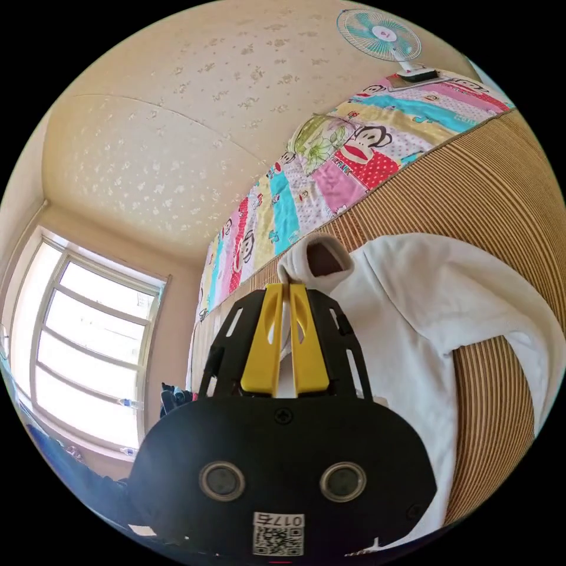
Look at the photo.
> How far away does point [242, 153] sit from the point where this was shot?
around 1.074 meters
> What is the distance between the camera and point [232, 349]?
around 0.073 meters
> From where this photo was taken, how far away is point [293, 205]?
around 0.738 meters
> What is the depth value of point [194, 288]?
around 2.089 meters
